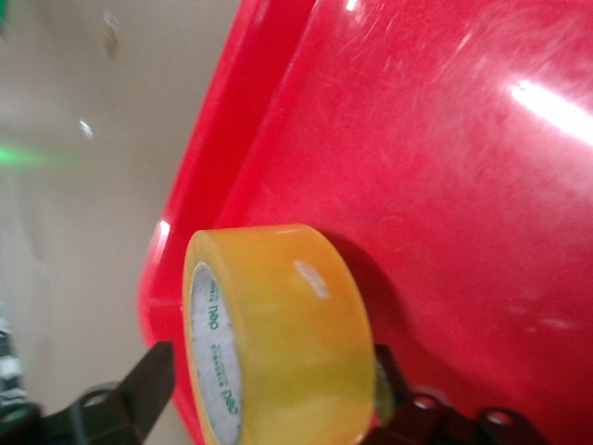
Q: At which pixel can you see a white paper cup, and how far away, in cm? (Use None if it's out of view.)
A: None
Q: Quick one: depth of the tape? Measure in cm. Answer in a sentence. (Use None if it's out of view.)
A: From where the picture was taken, the tape is about 12.2cm away.
